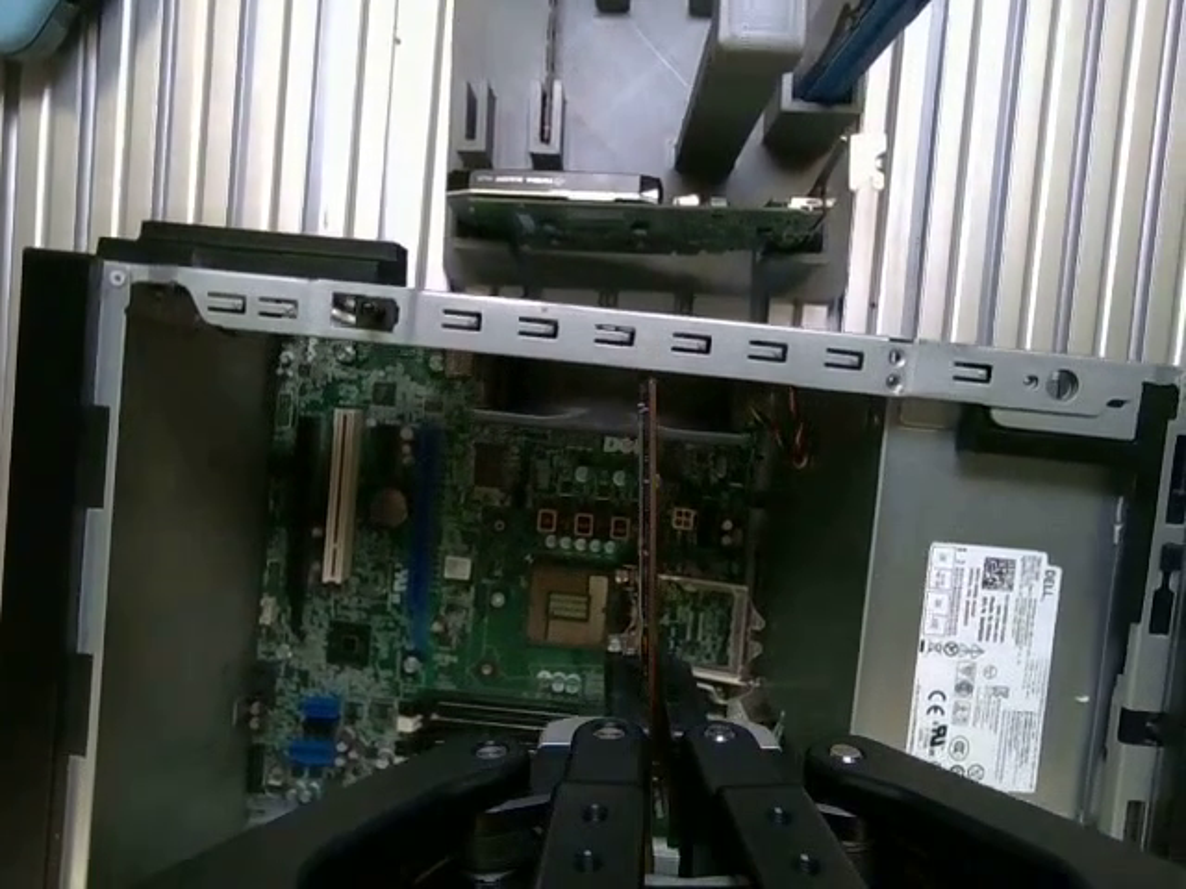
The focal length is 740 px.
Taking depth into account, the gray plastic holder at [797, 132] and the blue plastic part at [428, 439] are 9 inches apart.
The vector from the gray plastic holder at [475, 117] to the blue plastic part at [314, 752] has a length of 13 inches.
